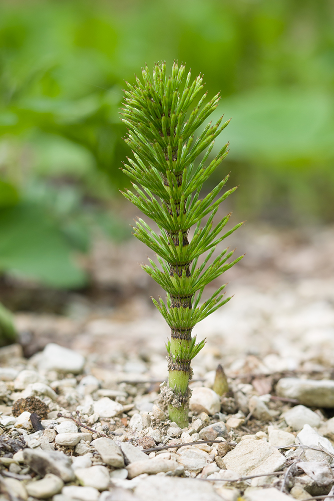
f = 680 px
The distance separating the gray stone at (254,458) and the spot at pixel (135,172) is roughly 18.7 cm.
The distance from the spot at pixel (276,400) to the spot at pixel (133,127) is 23.4 cm.
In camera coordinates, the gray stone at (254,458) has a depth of 40.9 cm.
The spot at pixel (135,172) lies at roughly 41.0 cm from the camera.
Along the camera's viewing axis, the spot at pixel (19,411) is 44.5 cm out.
